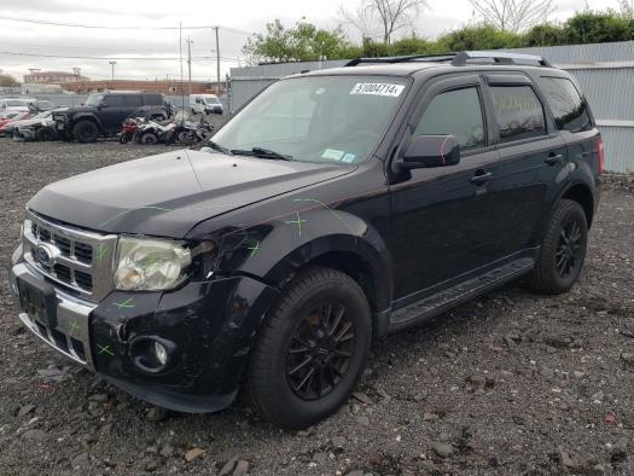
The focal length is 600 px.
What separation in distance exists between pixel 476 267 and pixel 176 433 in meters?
2.14

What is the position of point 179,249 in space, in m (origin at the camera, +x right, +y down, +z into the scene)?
(-0.58, 0.05, 2.53)

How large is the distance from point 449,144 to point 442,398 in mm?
1404

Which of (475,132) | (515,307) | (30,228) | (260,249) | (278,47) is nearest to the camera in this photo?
(260,249)

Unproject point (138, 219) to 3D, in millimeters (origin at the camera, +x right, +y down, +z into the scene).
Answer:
(-783, -82, 2631)

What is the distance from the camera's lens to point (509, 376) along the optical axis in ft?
11.7

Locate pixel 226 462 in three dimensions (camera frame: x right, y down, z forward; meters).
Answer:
(-0.42, 1.04, 2.78)

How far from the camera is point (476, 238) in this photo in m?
3.85

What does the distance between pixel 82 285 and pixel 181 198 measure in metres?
0.60

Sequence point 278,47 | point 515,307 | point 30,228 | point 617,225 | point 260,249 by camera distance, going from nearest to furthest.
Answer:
1. point 260,249
2. point 30,228
3. point 515,307
4. point 617,225
5. point 278,47

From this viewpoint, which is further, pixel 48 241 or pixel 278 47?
pixel 278 47

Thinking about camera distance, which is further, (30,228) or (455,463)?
(30,228)

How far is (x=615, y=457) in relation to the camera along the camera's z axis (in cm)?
277

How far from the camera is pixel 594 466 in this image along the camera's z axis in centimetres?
271

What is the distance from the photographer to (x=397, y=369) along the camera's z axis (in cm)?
366

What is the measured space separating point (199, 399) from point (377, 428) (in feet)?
3.11

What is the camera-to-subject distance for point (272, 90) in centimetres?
433

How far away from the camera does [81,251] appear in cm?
276

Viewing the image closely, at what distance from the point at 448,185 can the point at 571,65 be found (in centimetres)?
882

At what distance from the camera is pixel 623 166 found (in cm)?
1058

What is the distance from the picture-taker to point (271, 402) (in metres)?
2.78

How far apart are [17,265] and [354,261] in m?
1.83

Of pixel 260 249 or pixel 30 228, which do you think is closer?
pixel 260 249
